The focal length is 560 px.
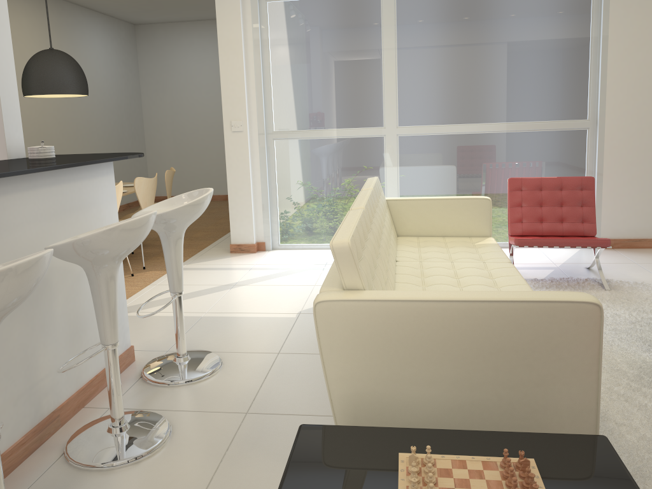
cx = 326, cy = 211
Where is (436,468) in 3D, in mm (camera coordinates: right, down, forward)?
(292, 680, 1491)

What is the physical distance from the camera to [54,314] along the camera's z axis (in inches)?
102

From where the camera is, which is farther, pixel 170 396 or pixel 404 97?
pixel 404 97

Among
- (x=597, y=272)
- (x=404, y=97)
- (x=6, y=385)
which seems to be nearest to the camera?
(x=6, y=385)

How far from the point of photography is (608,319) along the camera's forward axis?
367 cm

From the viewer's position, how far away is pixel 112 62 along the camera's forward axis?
364 inches

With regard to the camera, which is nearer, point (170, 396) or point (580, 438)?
point (580, 438)

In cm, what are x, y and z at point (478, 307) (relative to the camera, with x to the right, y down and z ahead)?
(52, 33, 191)

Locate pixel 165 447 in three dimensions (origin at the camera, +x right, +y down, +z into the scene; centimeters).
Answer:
(-69, 102, 242)

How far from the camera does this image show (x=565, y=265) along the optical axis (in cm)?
504

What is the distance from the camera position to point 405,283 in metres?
3.13

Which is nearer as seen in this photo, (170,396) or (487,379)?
(487,379)

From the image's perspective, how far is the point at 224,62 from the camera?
18.8ft

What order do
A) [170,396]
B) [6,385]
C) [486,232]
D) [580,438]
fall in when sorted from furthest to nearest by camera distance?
[486,232], [170,396], [6,385], [580,438]

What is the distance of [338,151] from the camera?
588 centimetres

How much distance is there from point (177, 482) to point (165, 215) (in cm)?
125

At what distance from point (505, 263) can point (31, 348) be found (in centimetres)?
264

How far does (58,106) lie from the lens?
7.80 m

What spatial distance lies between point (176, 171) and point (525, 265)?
7.09 meters

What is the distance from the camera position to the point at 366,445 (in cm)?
164

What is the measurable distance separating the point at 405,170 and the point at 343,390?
13.2 ft

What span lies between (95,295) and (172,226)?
0.69 m

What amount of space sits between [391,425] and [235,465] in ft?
2.31
